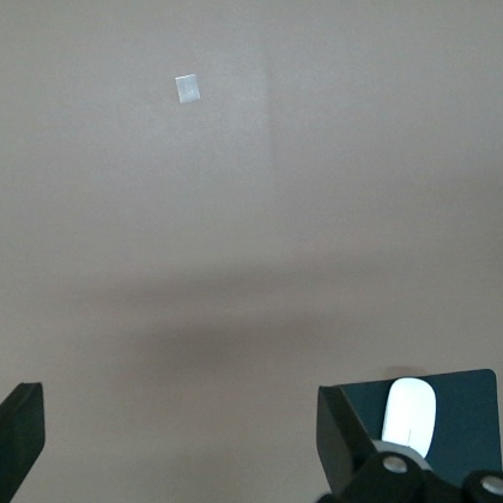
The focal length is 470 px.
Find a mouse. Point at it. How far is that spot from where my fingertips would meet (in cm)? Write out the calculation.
Where the fingertips would meet: at (181, 396), depth ≈ 16.4 cm
Mouse: at (411, 410), depth ≈ 56.1 cm
Ahead = object depth - fingertip depth = 56.1 - 16.4 = 39.7 cm
Right of the fingertips ≈ 25.4 cm
Down from the fingertips ≈ 16.8 cm
Distance = √(ahead² + right² + down²) = √(39.7² + 25.4² + 16.8²) = 50.0 cm
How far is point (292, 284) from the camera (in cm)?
56.9
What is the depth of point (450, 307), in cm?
56.7
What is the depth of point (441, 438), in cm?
57.9
